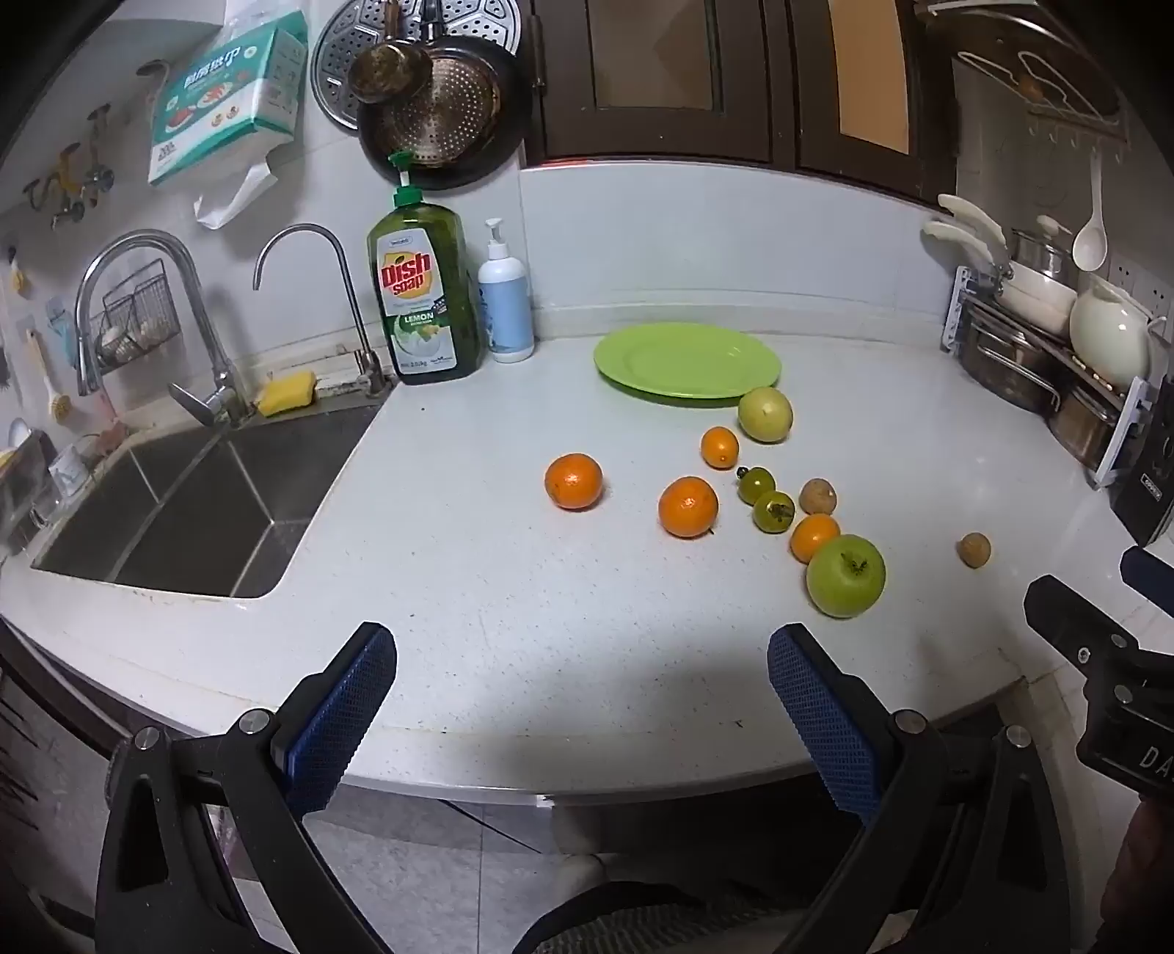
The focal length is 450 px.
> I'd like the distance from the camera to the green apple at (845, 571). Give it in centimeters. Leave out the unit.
21.9
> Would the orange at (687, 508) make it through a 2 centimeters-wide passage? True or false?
false
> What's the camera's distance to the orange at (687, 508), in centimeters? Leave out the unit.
28.5
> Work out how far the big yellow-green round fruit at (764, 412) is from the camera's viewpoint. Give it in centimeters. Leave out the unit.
36.2
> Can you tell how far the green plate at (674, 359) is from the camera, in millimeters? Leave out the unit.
527
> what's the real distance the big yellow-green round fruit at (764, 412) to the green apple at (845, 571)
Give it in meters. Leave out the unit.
0.184
